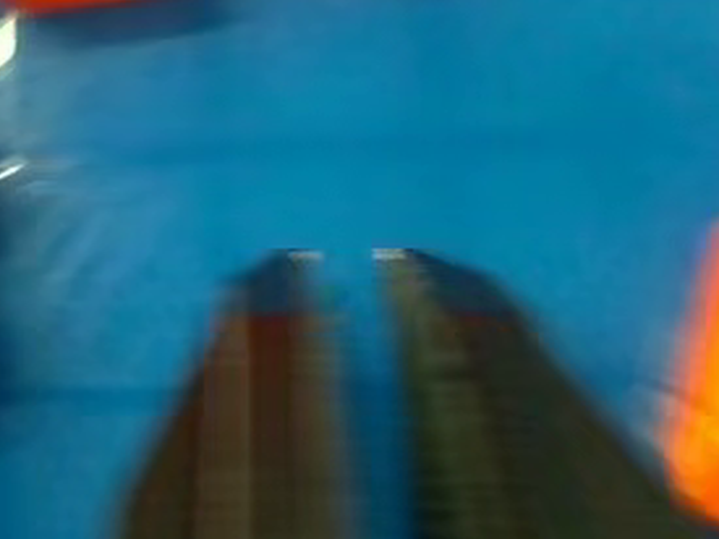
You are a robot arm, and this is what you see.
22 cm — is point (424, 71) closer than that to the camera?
yes
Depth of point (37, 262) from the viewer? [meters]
0.110
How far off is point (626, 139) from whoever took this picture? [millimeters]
122
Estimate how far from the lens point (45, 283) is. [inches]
4.3
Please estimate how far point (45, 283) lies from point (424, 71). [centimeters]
4.9
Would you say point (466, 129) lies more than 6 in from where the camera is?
no
